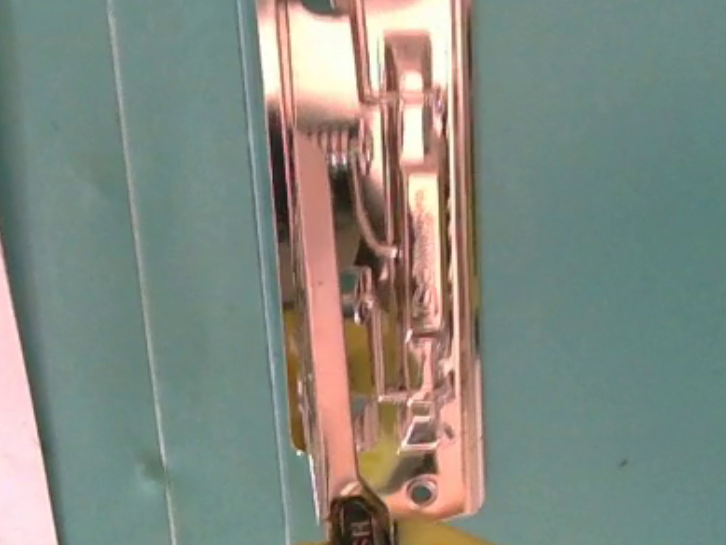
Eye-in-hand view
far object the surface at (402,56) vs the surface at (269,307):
the surface at (269,307)
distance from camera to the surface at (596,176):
12.2 cm
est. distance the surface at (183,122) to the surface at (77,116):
1.7 cm
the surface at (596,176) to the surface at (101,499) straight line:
10.0 cm
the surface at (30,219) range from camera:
11.6 cm
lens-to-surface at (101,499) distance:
12.4 cm
